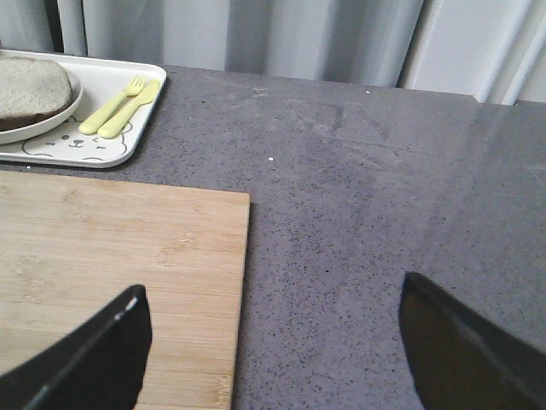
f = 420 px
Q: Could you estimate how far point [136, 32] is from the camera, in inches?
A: 28.2 in
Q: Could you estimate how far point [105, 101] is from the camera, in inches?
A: 23.1 in
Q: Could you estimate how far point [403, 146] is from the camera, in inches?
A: 22.9 in
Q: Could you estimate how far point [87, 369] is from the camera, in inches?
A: 3.2 in
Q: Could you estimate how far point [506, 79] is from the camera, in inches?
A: 27.5 in
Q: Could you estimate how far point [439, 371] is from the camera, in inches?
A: 3.7 in
